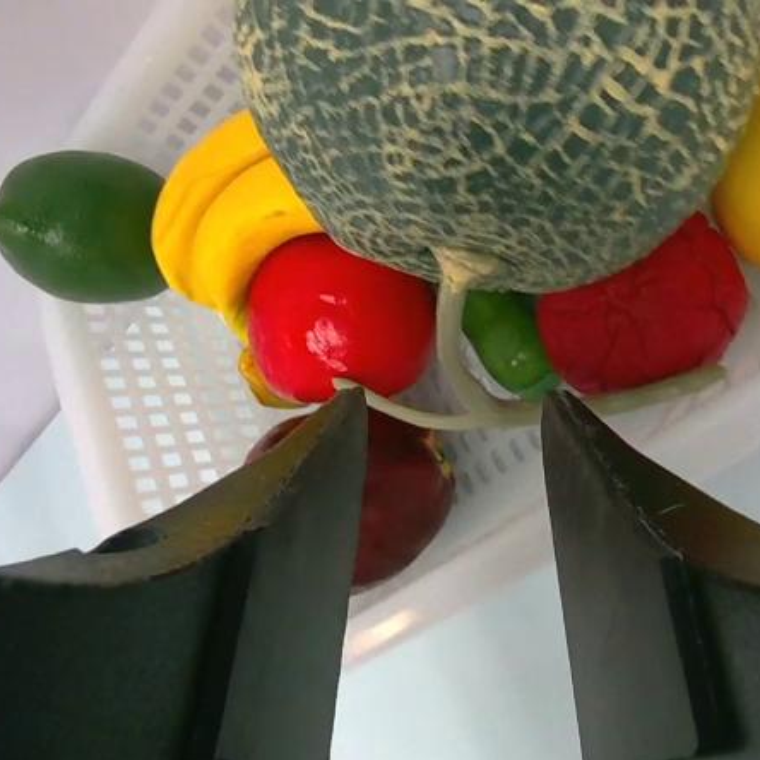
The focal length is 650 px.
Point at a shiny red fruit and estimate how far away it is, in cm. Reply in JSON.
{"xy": [338, 317], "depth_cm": 20.1}
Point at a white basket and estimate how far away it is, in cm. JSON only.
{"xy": [153, 428], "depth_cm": 29.2}
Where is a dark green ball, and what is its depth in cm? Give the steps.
Location: (76, 223)
Edges: (72, 151), (77, 301)
Size in the image = sqrt((77 - 72)^2 + (301 - 151)^2) = 150 px
Physical size: about 5.5 cm
Distance from the camera = focal length * physical size / size in the image = 650 * 5.5 / 150 = 23.8 cm
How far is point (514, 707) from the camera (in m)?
0.279
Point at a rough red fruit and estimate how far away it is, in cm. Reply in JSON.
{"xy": [649, 317], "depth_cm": 17.7}
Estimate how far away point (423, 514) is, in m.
0.229
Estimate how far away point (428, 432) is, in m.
0.241
